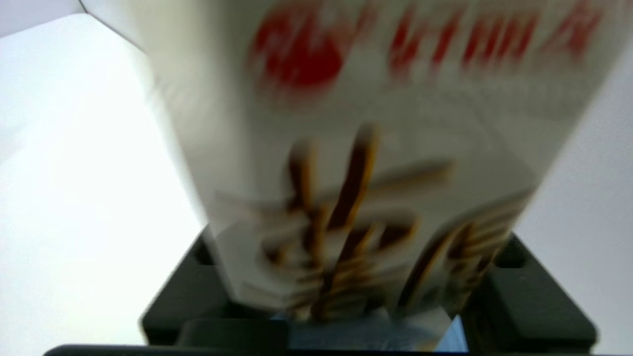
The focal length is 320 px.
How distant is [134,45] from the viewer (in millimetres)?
486

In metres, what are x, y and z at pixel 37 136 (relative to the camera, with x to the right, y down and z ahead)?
(-0.317, -0.049, 0.358)

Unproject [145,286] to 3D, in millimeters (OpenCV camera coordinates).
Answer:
(-134, 82, 245)

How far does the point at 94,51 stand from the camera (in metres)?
0.474

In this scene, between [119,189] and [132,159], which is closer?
[119,189]

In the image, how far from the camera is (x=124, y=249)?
0.876ft

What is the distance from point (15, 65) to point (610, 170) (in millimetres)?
743

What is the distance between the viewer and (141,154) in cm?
33.9

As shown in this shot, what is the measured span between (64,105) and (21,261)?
0.720 ft

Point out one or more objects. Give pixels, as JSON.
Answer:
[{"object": "box", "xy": [357, 162]}]

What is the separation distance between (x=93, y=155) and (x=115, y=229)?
112 millimetres

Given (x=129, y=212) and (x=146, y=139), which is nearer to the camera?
(x=129, y=212)

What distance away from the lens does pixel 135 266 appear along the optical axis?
25.6 centimetres

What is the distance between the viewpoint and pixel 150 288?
0.245 m

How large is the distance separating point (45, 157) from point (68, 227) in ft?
0.357

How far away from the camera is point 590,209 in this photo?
0.282 meters

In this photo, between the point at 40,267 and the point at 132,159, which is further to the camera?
the point at 132,159

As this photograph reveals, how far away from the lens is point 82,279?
0.251 meters
